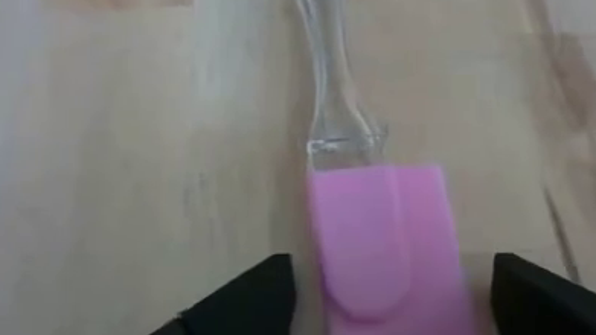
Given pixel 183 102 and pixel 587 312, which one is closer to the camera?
pixel 587 312

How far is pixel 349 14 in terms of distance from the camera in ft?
0.392

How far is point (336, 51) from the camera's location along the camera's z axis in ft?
0.377

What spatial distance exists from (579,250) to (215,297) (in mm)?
70

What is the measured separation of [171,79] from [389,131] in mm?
49

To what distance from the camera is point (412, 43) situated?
0.115 metres

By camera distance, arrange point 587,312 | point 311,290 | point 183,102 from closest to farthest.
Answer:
point 587,312, point 311,290, point 183,102

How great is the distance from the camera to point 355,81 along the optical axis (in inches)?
4.38

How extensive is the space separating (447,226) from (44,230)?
0.250ft

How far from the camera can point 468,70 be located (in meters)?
0.112

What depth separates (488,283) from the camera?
88mm

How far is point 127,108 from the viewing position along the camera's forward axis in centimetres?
11.0

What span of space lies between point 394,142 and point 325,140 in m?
0.015

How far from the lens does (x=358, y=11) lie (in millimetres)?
120

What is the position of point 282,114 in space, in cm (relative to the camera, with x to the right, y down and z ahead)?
(-0.3, -1.1, 10.8)

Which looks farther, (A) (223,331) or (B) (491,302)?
(B) (491,302)

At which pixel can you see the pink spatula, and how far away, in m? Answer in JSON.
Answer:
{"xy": [387, 299], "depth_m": 0.084}

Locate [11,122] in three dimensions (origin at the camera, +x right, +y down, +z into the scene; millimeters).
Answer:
(-58, -9, 110)
